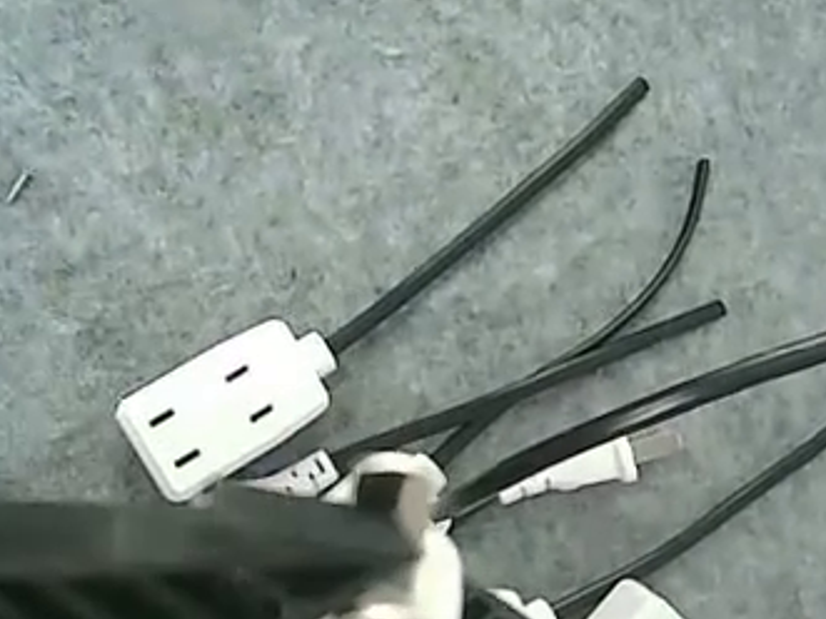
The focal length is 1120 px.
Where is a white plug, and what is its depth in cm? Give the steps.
Position in the image: (230, 403)
Opposite edges: (139, 459), (325, 346)
Size in pixels = √((325 - 139)² + (459 - 346)²) = 218 px
True size ≈ 5.7 cm
Depth = focal length · true size / size in pixels = 1120 · 5.7 / 218 = 29.3 cm
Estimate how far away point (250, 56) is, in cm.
31.6
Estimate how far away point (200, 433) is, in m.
0.282
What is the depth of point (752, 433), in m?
0.338
